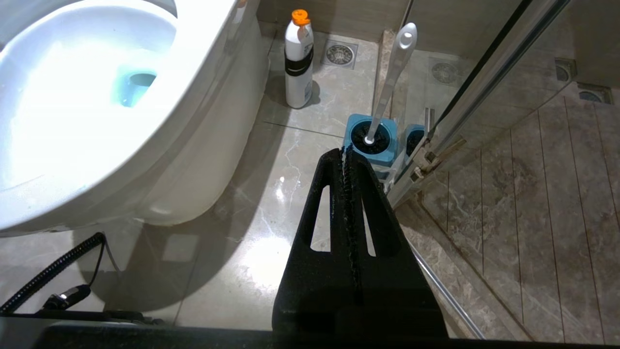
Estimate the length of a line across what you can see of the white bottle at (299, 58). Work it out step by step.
Real size ≈ 6.3 cm
Opposite edges: (285, 58), (312, 58)
Apparent size = 312 − 285 = 27 px
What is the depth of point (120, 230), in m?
0.709
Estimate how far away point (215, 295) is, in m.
0.656
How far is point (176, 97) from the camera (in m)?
0.363
